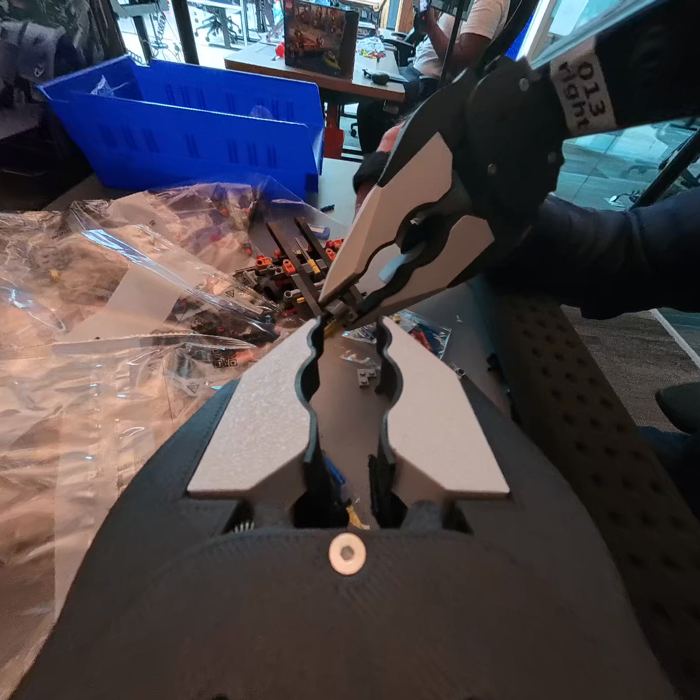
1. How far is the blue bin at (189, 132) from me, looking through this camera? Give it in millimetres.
336 millimetres or so.
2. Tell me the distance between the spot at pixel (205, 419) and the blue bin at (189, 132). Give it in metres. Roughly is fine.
That's roughly 0.40 metres.
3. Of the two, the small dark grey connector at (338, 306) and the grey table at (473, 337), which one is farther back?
The grey table is the more distant one.
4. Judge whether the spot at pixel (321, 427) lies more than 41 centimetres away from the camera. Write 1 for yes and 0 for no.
0
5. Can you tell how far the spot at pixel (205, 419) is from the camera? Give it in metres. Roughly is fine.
The spot at pixel (205, 419) sits about 0.08 metres away.
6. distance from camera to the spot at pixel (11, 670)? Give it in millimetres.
Looks like 128 millimetres.
